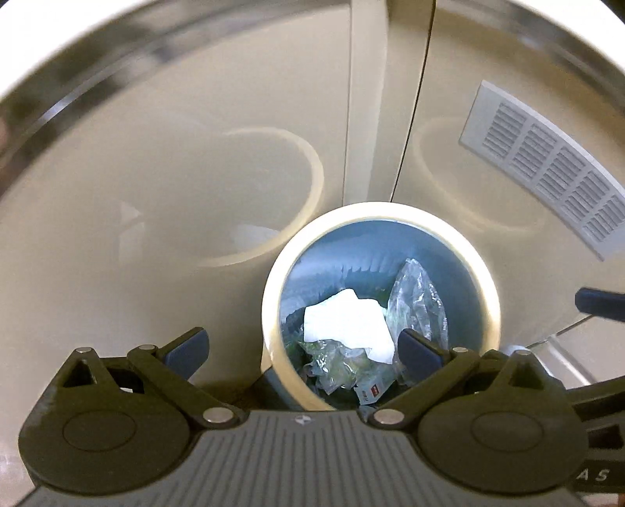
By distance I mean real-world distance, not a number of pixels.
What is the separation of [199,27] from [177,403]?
0.17m

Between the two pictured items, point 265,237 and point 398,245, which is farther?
point 398,245

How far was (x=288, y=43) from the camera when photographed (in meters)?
0.17

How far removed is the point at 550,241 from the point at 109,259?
0.43m

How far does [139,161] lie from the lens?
5.68 inches

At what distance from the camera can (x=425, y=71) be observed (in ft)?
0.79

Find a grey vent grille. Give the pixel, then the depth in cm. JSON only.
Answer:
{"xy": [547, 168], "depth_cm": 20.8}

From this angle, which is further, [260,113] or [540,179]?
[540,179]

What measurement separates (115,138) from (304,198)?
0.23 m

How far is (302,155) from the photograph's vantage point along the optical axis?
0.895ft

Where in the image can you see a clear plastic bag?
(418,300)

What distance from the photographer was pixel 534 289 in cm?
31.6

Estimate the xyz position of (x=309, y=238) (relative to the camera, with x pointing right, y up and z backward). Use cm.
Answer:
(0.4, 2.8, -35.5)

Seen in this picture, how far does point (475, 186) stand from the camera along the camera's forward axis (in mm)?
302

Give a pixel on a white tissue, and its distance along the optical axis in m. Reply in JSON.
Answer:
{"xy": [348, 324], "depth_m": 0.476}

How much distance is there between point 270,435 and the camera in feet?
0.17

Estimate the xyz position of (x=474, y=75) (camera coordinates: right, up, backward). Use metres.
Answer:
(0.164, 0.180, -0.204)

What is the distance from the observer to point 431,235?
36.5 cm

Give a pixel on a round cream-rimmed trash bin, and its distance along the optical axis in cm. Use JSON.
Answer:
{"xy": [381, 211], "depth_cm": 36.6}

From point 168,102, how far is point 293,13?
108 mm

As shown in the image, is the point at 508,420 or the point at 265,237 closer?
the point at 508,420
